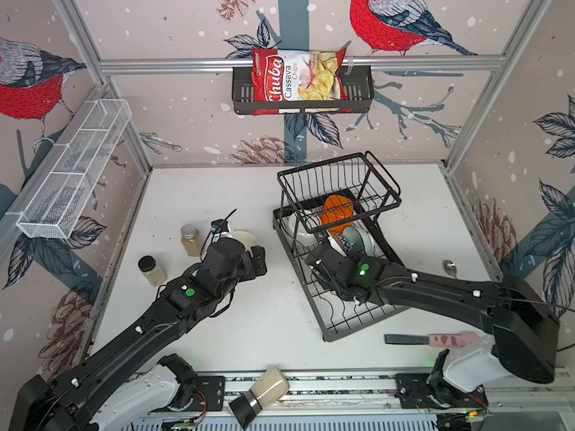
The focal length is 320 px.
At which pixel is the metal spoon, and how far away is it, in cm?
(450, 266), 94.5 cm
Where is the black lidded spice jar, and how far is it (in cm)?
(146, 263), 86.5 cm
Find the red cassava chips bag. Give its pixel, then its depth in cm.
(277, 74), 87.8 cm
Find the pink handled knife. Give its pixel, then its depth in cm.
(449, 339), 79.9 cm
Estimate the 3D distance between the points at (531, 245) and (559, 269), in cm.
9.8
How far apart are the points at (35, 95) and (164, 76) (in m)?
0.36
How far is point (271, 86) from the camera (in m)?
0.88
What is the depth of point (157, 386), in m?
0.59
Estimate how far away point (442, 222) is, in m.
1.06
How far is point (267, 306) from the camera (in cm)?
89.0
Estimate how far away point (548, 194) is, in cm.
80.5
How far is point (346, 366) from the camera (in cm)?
79.3
